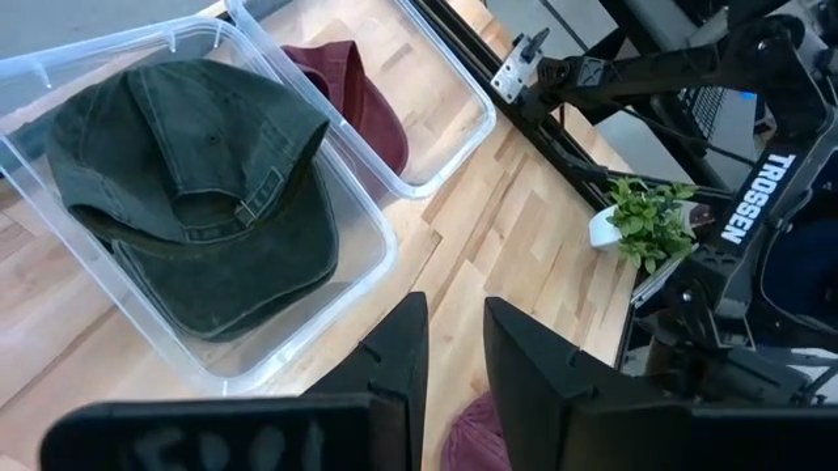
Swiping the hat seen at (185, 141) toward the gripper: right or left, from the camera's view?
Right

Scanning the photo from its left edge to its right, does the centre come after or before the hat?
After

